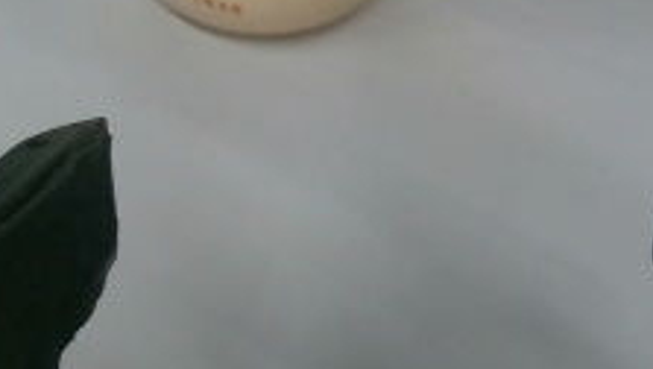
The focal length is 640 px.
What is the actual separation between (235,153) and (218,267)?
40 mm

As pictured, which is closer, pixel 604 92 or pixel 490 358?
pixel 490 358

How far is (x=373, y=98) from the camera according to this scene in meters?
0.22

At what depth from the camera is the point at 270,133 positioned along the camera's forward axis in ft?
0.69

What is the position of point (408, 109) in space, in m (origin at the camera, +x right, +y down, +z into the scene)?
(0.029, -0.026, 0.221)

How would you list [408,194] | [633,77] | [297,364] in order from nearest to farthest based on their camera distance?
[297,364] < [408,194] < [633,77]

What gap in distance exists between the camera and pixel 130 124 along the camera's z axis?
0.684 feet

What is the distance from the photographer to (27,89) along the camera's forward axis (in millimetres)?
213

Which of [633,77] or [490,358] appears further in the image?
[633,77]

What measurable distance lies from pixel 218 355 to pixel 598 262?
0.375ft

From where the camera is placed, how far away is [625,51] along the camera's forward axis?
0.807 feet

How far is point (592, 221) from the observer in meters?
0.20

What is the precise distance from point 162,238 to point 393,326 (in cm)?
7.0

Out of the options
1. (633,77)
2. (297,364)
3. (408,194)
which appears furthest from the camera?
(633,77)

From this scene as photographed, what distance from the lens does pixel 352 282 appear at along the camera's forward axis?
185 mm

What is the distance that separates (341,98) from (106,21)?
0.09 metres

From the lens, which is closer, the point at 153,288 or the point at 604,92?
the point at 153,288

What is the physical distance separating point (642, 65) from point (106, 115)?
19.8 cm

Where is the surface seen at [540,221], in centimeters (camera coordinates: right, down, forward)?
(6.6, 1.1, 20.1)

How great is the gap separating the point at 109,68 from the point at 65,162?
155mm

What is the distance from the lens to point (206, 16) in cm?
22.2

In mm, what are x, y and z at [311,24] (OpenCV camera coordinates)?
(-5, -58, 226)

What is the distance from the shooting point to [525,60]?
239 mm
